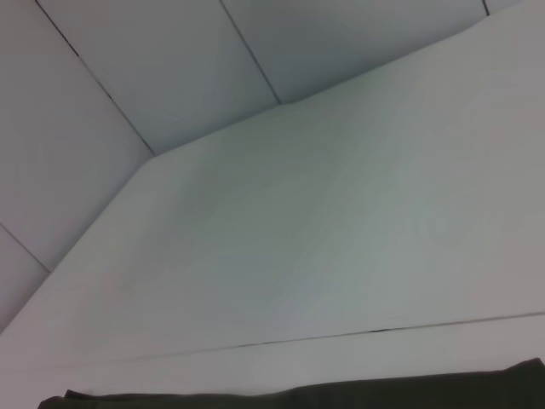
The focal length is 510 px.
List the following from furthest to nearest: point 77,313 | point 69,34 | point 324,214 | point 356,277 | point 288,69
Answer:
point 69,34 → point 288,69 → point 77,313 → point 324,214 → point 356,277

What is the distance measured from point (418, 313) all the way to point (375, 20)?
57.6 centimetres

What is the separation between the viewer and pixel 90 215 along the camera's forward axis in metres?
1.083

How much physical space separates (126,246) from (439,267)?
1.902 feet

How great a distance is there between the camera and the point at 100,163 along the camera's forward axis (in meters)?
1.120

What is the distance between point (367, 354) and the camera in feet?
1.344

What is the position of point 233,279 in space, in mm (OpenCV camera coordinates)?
(-51, 85, 606)

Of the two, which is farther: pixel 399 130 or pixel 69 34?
pixel 69 34

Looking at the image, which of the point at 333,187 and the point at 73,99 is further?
the point at 73,99

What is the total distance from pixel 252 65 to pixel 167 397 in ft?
2.140

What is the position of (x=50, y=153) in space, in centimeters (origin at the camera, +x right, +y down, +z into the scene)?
(-44.9, -10.4, 103.1)

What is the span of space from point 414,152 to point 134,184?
0.699 meters

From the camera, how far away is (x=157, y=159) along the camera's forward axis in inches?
46.29

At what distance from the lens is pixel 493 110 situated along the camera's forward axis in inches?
23.12

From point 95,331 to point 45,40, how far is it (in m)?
0.663

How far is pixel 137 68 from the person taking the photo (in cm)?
107.5

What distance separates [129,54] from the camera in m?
1.058

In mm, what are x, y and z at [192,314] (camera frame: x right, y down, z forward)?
(-97, 124, 593)

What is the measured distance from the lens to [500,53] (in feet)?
2.244

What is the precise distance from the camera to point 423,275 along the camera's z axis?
44.4 cm

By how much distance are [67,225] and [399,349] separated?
0.824 m

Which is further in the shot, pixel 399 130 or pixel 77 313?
pixel 77 313

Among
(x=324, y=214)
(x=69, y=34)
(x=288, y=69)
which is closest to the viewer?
(x=324, y=214)
